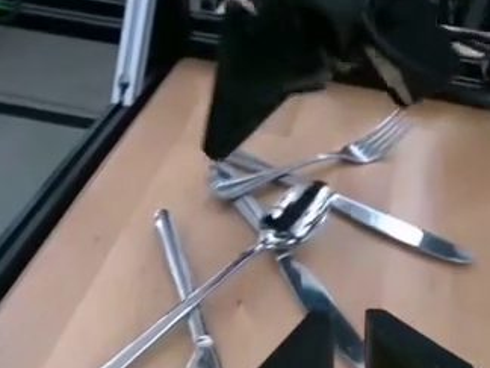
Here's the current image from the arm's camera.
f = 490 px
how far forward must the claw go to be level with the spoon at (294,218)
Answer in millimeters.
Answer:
Approximately 249 mm.
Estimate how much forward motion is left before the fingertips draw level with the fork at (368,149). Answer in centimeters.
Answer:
Approximately 34.9 cm.
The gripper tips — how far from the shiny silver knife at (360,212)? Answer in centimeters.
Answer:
Approximately 27.4 cm.
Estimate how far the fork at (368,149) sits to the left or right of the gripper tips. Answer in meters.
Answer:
Right by 0.048 m.
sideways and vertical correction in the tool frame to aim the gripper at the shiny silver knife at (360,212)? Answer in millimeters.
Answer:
Right by 34 mm, down by 48 mm.
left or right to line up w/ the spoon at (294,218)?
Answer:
Left.
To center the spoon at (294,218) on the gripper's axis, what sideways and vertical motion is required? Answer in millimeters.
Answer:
Left by 17 mm, down by 47 mm.
